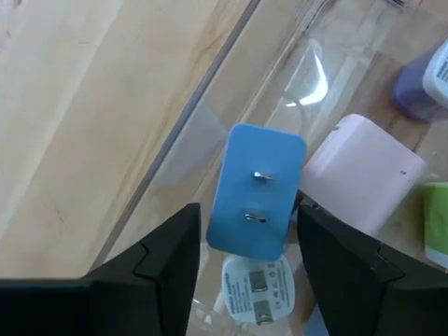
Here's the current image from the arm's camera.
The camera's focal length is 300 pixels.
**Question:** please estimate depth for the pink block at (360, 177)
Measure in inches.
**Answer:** 5.2 inches

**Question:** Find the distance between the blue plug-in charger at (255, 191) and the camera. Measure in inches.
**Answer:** 4.3 inches

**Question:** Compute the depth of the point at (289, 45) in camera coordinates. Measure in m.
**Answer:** 0.171 meters

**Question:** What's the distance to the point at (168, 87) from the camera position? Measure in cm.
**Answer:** 17.7 centimeters

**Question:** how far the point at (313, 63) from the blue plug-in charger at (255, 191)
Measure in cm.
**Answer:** 9.9 centimeters

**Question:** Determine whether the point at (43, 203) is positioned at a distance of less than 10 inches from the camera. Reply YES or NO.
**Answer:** YES

